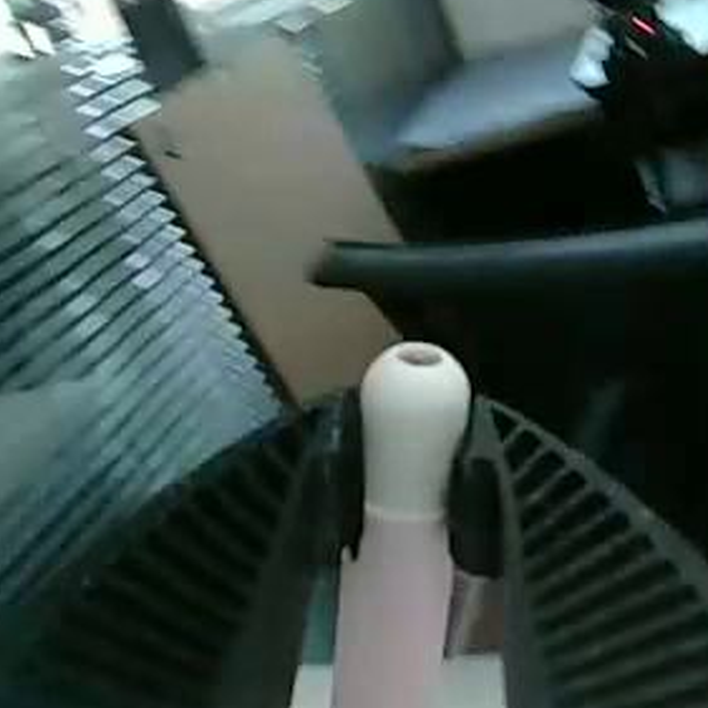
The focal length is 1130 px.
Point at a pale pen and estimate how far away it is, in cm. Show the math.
Pixel: (406, 610)
Opposite edges: (338, 590), (448, 600)
Size in the image = sqrt((448 - 338)^2 + (600 - 590)^2) = 110 px
True size: about 1.3 cm
Depth = focal length * true size / size in the image = 1130 * 1.3 / 110 = 13.4 cm
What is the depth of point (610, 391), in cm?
69.8
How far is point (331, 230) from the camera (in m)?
1.495
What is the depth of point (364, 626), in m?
0.138
